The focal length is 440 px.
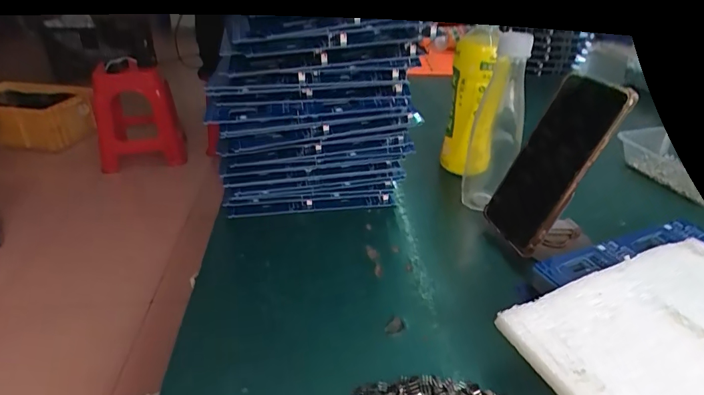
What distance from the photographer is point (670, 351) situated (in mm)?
277

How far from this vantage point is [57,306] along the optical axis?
5.047 feet

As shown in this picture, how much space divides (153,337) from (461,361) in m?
1.61

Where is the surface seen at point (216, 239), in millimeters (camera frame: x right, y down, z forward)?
(-144, 45, 468)

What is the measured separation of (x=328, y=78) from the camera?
41.3 centimetres

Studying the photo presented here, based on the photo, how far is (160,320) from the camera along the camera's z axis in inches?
65.98

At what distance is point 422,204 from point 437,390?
1.016ft

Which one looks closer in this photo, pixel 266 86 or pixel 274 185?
pixel 266 86

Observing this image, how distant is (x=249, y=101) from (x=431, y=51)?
0.66 meters

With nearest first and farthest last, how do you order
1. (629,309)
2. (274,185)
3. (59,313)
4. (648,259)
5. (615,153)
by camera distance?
(629,309) < (648,259) < (274,185) < (615,153) < (59,313)

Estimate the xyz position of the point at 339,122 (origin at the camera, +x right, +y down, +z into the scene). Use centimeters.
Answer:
(-1.2, -7.3, 42.8)

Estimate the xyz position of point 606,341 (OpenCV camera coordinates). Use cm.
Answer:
(16.5, 9.4, 28.5)

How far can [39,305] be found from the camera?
1.52 metres

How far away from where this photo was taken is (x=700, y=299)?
0.31 metres

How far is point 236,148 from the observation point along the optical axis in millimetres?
434

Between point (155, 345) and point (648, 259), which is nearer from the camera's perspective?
point (648, 259)

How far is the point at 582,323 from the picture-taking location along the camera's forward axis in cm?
29.8

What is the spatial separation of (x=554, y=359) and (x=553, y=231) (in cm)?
19.4

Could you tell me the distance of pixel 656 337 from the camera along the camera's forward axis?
0.940 ft

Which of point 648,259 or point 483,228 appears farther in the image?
point 483,228

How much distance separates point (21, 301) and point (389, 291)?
1.60m

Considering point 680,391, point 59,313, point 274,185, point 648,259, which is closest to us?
point 680,391

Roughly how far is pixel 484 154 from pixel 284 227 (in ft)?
0.84
